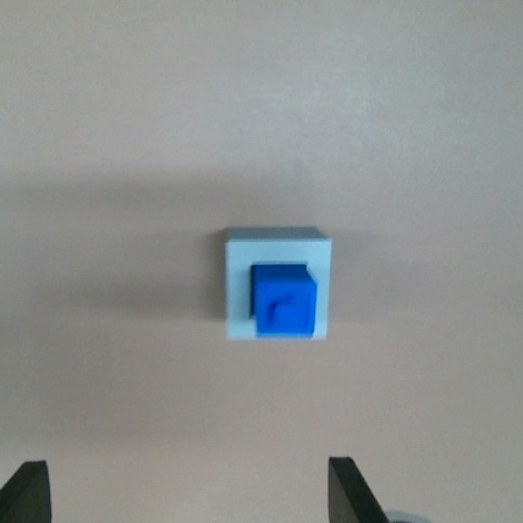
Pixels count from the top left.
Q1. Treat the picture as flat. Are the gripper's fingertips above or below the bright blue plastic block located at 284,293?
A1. The gripper's fingertips appear below the bright blue plastic block located at 284,293 in the picture.

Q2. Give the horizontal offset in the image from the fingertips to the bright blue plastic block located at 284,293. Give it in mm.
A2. Around 59 millimeters to the right.

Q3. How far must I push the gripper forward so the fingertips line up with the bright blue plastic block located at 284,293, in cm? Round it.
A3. Approximately 24 centimeters.

